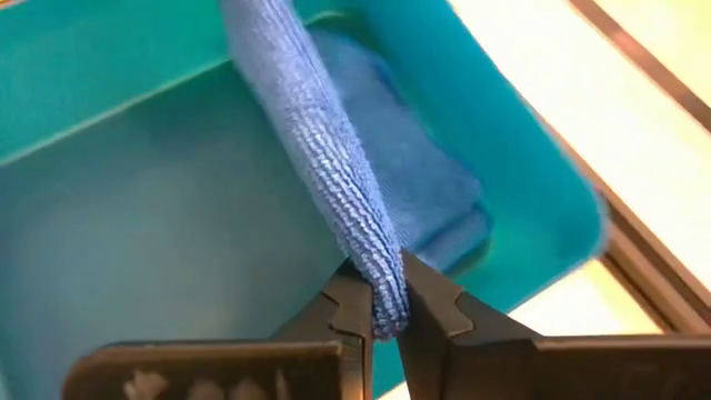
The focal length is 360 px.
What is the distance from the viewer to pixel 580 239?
142 millimetres

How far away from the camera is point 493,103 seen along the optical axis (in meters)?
0.161

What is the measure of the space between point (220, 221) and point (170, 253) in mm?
29

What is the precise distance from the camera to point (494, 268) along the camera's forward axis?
17.7cm

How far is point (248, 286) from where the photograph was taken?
17.9 cm

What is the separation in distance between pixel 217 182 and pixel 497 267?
0.149 m

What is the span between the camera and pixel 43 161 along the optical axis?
190mm

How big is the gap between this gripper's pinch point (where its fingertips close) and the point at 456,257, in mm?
84

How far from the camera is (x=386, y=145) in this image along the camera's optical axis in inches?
7.73

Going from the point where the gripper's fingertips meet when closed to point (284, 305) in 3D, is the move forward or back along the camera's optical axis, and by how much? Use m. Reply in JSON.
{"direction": "forward", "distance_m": 0.068}

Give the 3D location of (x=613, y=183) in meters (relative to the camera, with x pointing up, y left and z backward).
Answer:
(0.009, -0.148, -0.204)

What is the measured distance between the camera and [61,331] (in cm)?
17.0

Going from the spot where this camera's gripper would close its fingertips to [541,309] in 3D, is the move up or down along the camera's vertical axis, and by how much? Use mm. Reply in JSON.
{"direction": "down", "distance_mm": 37}

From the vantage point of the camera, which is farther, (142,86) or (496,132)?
(142,86)

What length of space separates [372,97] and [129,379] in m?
0.190

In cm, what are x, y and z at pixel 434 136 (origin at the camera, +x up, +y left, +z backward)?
(3.5, -4.5, -19.9)

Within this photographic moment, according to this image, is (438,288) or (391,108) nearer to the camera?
(438,288)

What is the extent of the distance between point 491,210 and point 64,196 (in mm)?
221

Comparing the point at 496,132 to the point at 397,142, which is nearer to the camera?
the point at 496,132

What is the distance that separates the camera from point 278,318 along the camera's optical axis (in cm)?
17.6

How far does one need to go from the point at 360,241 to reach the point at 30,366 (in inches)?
7.29

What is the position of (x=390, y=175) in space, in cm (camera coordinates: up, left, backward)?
(1.3, -1.9, -19.1)

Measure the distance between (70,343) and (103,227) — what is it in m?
0.056

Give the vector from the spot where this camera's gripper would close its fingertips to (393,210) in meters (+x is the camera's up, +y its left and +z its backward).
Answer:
(0.013, -0.010, -0.075)

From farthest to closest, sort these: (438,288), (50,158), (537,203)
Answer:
1. (50,158)
2. (537,203)
3. (438,288)

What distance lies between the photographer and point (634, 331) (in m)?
0.179

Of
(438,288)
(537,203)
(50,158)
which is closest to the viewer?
(438,288)
